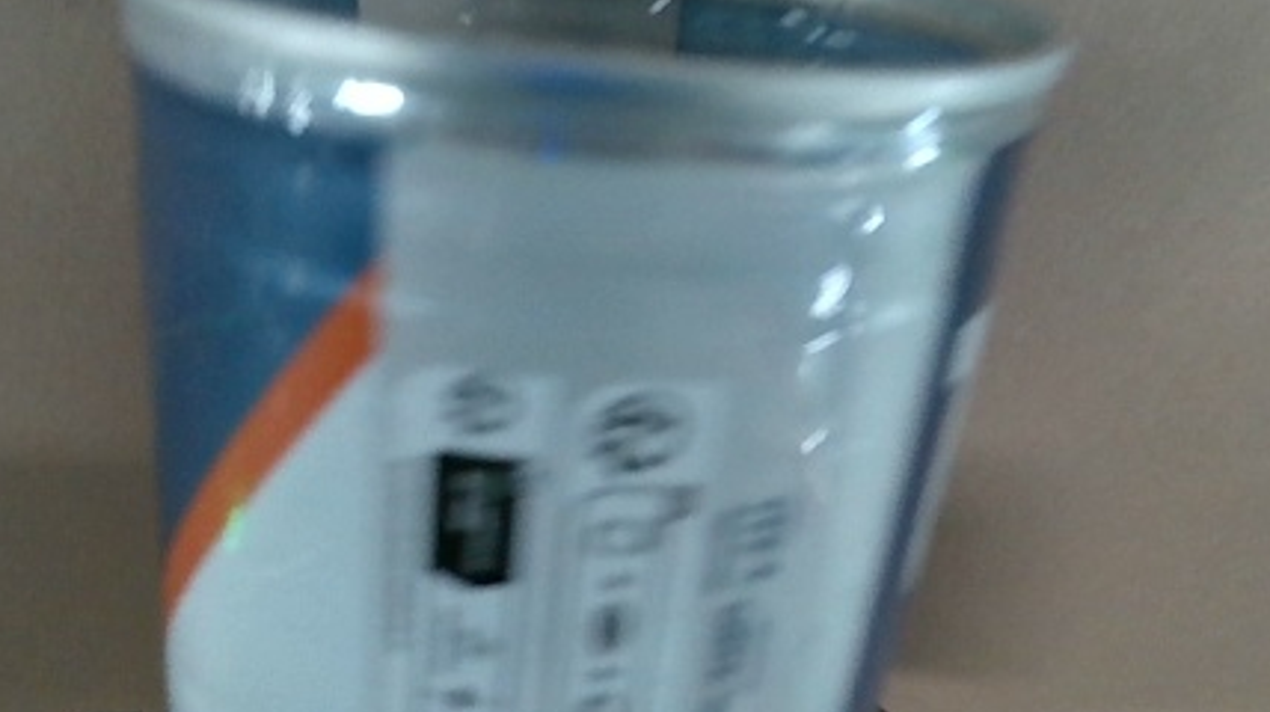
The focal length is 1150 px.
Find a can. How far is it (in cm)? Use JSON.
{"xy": [568, 244], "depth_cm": 8.1}
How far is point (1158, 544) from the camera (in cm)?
15.3
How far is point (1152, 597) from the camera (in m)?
0.16
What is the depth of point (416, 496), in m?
0.09
